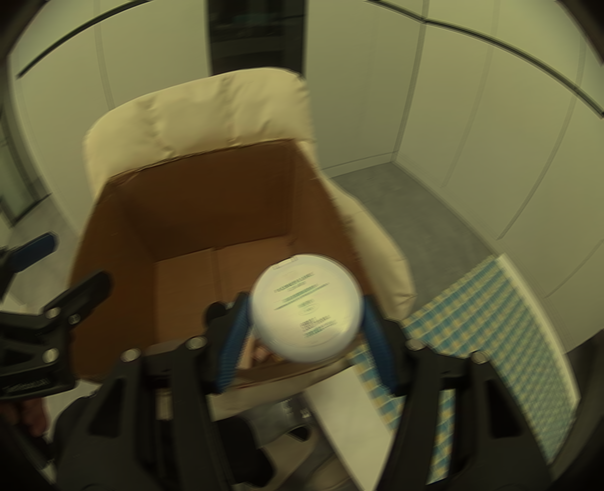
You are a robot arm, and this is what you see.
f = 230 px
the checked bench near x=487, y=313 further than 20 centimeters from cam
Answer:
Yep
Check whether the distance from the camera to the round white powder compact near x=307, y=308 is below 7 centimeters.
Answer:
Nope
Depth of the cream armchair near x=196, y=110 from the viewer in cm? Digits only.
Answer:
38.9
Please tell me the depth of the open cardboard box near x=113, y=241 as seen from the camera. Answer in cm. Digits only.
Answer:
25.2
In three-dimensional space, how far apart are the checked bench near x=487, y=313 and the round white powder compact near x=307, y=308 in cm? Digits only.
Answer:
42.6
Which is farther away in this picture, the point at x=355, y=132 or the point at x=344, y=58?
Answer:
point at x=355, y=132
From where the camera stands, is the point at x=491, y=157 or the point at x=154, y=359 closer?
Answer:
point at x=154, y=359
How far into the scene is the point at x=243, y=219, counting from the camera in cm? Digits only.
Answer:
40.0
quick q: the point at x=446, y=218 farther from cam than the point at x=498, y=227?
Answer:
Yep
